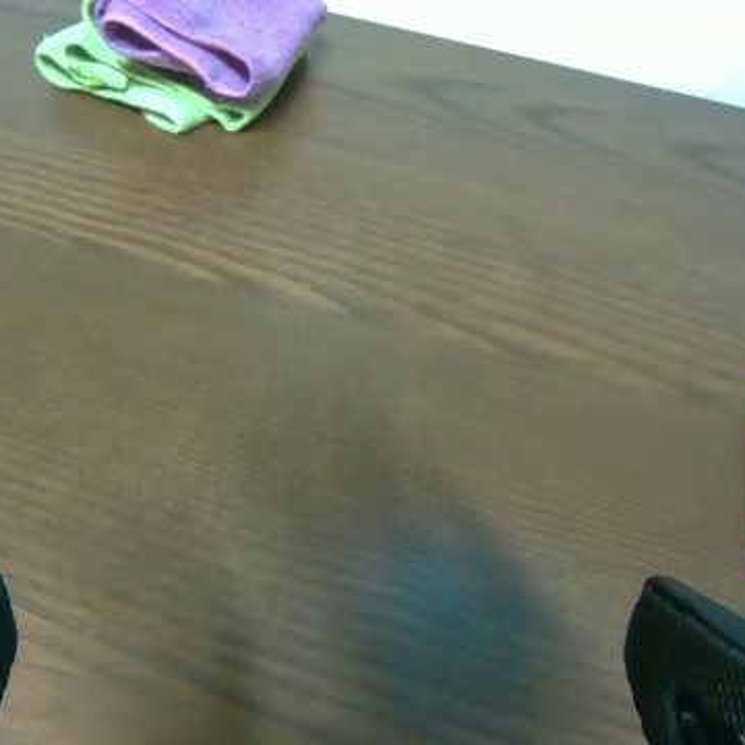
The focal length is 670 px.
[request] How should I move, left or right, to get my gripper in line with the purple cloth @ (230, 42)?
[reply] left
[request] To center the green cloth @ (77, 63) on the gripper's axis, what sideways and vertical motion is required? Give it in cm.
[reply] left by 14.0 and up by 6.3
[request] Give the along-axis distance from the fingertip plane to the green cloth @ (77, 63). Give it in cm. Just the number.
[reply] 36.4
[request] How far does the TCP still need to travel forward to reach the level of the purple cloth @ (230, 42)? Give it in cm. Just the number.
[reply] 34.4
